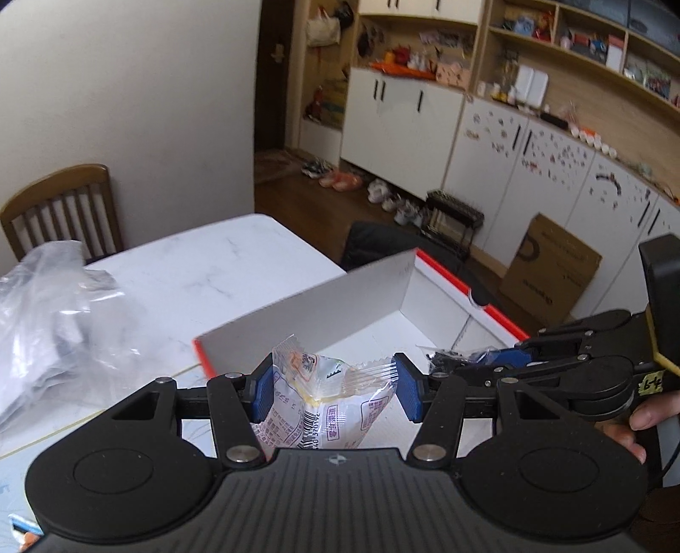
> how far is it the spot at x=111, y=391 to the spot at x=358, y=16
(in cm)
267.4
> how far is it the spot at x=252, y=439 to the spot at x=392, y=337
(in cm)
36.1
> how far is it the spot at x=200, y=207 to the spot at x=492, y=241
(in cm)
161.6
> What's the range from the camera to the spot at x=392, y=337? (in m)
0.412
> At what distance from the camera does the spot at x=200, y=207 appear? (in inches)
47.2
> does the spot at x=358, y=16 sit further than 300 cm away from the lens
no
